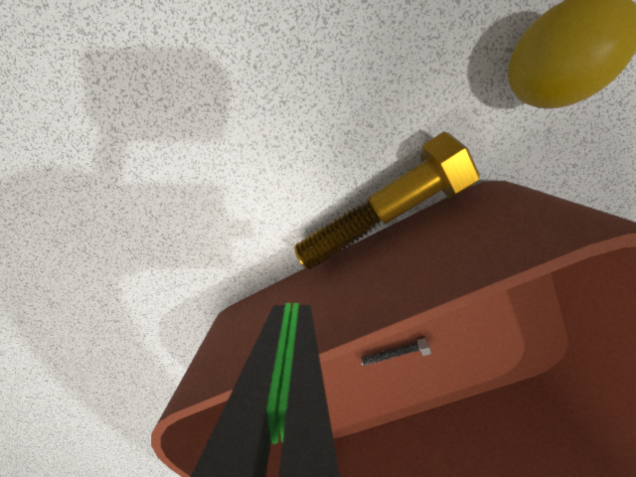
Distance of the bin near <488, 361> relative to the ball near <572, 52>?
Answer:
approximately 21.9 cm
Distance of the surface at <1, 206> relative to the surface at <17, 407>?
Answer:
approximately 23.7 cm
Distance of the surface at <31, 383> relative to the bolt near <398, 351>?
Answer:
approximately 34.9 cm
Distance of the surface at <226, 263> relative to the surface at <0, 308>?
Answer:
approximately 19.9 cm
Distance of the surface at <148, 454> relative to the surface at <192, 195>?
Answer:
approximately 32.4 cm
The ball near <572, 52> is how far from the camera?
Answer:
approximately 10.2 cm
